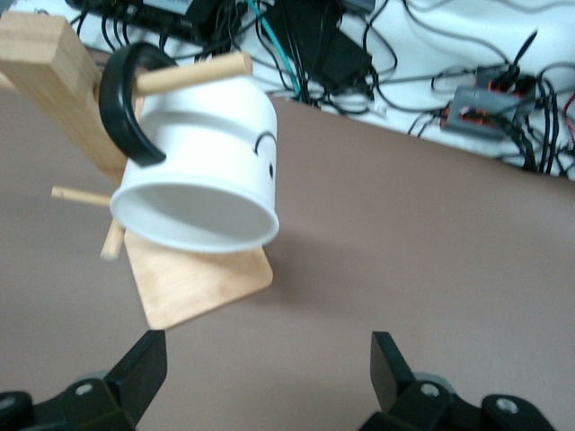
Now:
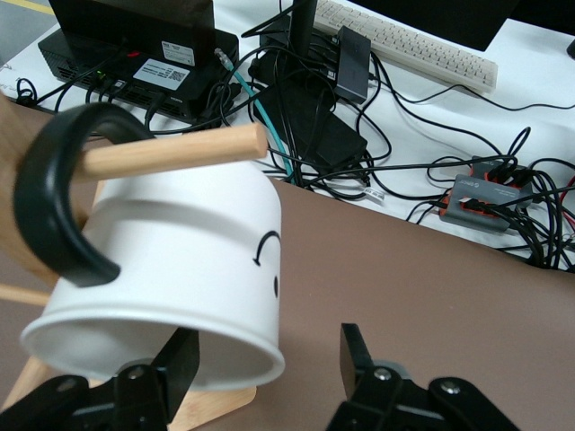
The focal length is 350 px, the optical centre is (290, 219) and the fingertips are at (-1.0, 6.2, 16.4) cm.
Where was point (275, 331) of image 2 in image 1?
[271, 198]
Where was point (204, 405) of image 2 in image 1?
[233, 287]
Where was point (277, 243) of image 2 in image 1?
[272, 142]
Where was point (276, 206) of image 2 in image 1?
[271, 113]
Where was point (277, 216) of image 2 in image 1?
[272, 122]
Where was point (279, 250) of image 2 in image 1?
[275, 149]
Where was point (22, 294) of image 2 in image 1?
[88, 197]
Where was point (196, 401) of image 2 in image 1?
[227, 284]
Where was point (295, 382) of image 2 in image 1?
[305, 272]
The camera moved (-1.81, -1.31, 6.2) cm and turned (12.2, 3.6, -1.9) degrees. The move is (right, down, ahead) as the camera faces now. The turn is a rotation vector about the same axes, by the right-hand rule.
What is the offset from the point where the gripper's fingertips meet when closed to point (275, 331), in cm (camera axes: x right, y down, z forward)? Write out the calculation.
In image 1: (271, 198)
Lens distortion: small
Without the rotation = (271, 198) rotated by (-12.2, -3.6, 1.9) degrees = (248, 272)
Shift in y = 272 - 331 = -59 px
Pixels from centre = 272 - 219 = 53 px
Depth = (focal length · move down - pixels from centre · move ahead) / shift = (350 · (-1.31) - 53 · 6.2) / (-59) = (-458.5 - 328.6) / (-59) = -787.1 / (-59) = 13.3 cm
Right of the camera = (x - centre x) · depth / focal length = (275 - 290) · 13.3 / 350 = -0.6 cm
Down from the camera = (y - centre y) · depth / focal length = (331 - 219) · 13.3 / 350 = 4.3 cm
Offset = (right, down, depth) - fingertips = (-0.6, 4.3, 13.3) - (-1.0, 6.2, 16.4) = (0.4, -1.9, -3.1) cm
Between the fingers? no
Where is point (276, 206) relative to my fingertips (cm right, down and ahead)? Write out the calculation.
In image 1: (271, 113)
Lens distortion: small
Without the rotation = (271, 113) rotated by (-12.2, -3.6, 1.9) degrees = (252, 189)
Shift in x = 252 - 276 = -24 px
Pixels from centre = 252 - 290 = -38 px
Depth = (focal length · move right - pixels from centre · move ahead) / shift = (350 · (-1.81) - (-38) · 6.2) / (-24) = (-633.5 - (-235.6)) / (-24) = -397.9 / (-24) = 16.6 cm
Right of the camera = (x - centre x) · depth / focal length = (276 - 290) · 16.6 / 350 = -0.7 cm
Down from the camera = (y - centre y) · depth / focal length = (206 - 219) · 16.6 / 350 = -0.6 cm
Offset = (right, down, depth) - fingertips = (-0.7, -0.6, 16.6) - (-1.0, 6.2, 16.4) = (0.3, -6.8, 0.2) cm
Between the fingers? no
